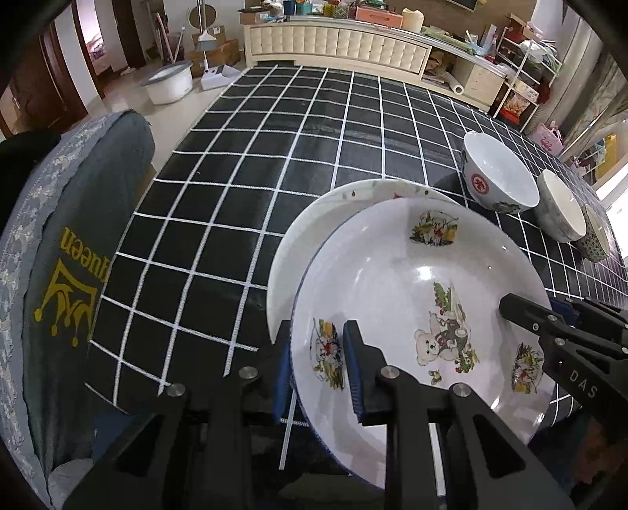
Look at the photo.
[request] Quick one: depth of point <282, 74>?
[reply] About 0.33 metres.
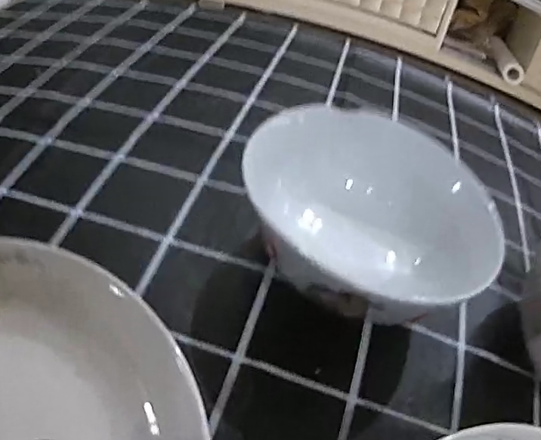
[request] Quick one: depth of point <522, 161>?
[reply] About 0.35 metres.
